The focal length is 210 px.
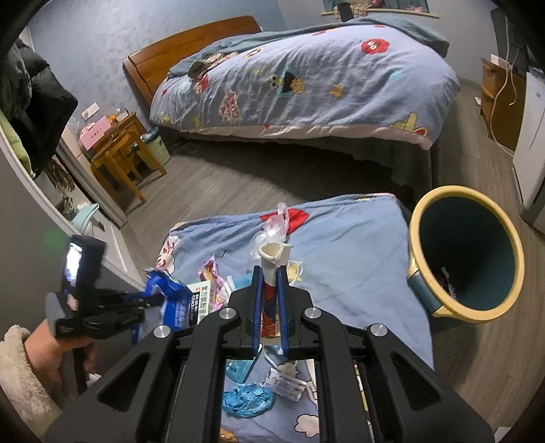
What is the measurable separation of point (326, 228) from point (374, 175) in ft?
1.676

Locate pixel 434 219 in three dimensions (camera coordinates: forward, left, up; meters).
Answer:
(0.321, -0.326, 0.007)

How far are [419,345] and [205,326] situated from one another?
27.9 cm

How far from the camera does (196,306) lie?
1.001 feet

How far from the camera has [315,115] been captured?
53.3cm

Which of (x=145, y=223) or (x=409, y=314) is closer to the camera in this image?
(x=409, y=314)

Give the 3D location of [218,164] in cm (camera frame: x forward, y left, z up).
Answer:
(112.0, 28.9, 33.2)

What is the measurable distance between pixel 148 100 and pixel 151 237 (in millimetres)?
1428

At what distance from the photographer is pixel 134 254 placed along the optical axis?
87.3 centimetres

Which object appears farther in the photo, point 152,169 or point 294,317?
point 152,169

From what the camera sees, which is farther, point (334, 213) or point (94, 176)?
point (94, 176)

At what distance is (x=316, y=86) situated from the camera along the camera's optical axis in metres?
0.492

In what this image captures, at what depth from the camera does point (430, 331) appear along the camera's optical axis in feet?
0.653

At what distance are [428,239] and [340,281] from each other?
263 millimetres

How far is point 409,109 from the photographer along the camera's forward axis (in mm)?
284

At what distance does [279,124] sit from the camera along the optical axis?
66.1 cm

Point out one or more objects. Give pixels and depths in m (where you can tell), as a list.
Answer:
- crumpled blue mask (247,399): 0.191 m
- yellow-rimmed teal trash bin (467,252)
- small sachet (284,385): 0.212 m
- cartoon duvet (307,78): 0.504 m
- cloth-covered table (358,245): 0.317 m

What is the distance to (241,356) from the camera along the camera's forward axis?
0.065 m
